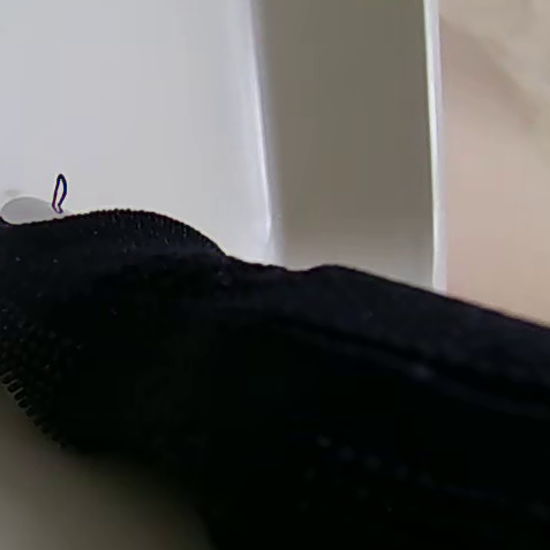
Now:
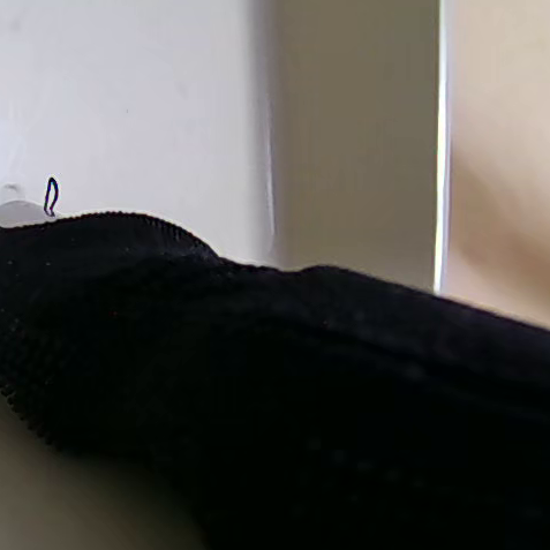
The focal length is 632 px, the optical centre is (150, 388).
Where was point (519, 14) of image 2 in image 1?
out of view
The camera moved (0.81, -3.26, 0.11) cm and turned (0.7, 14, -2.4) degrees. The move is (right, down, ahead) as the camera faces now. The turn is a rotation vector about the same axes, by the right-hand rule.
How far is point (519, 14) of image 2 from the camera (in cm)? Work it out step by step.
Same point in image 1: out of view, so can't triangulate
Depth by eye: about 60.5 cm
